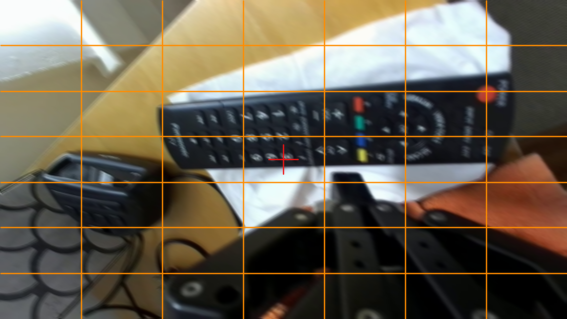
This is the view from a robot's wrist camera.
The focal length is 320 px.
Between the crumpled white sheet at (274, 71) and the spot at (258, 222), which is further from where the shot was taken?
The spot at (258, 222), by depth.
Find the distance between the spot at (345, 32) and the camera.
Estimated at 185 millimetres.
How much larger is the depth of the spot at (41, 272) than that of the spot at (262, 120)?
That's about 74 millimetres.
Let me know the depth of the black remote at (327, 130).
197 millimetres or so.
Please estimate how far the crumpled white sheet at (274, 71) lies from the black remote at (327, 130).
About 51 millimetres apart.
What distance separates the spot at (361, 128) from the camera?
Somewhere near 190 millimetres.
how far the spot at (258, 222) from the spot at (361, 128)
Roughly 118 millimetres in a straight line.
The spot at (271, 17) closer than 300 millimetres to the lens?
yep
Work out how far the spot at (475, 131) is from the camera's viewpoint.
Estimated at 172 millimetres.
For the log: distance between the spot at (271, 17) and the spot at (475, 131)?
Close to 131 millimetres.
